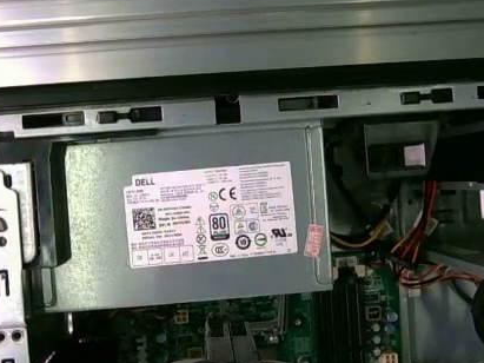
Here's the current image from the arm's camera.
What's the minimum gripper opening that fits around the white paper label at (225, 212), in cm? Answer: 4.2 centimeters
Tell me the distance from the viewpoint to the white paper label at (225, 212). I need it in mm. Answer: 216 millimeters
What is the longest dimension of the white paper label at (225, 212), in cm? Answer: 7.8 centimeters
